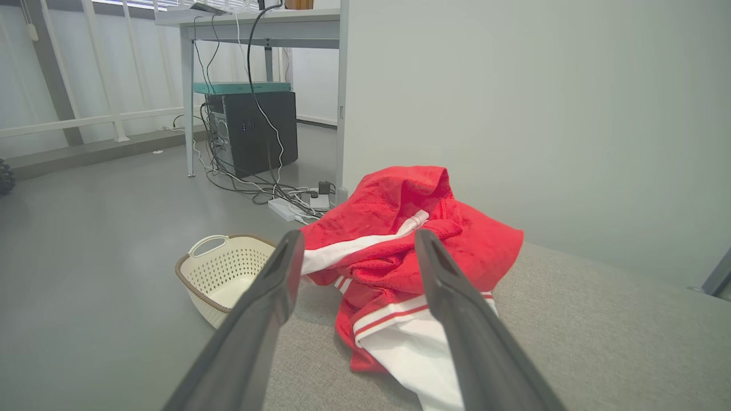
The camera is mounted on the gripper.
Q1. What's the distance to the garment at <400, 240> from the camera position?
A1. Around 26 cm

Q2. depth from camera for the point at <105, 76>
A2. Around 167 cm

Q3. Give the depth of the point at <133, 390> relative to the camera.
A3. Around 56 cm

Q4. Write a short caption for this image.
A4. A robot gripper faces a rumpled red and white piece of clothing.

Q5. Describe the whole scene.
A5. A crumpled red and white garment lies on a grey textured surface in front of a pale panel, with two dark gripper fingers in the foreground. To the left is a cream basket with a brown rim. Farther back, a black computer tower stands under a desk among tangled cables on a grey floor.

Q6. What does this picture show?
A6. A gripper's two dark fingers point toward a crumpled red and white garment on a grey surface, with a basket and a desk with a computer tower beyond it.

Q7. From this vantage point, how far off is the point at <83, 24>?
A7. Around 154 cm

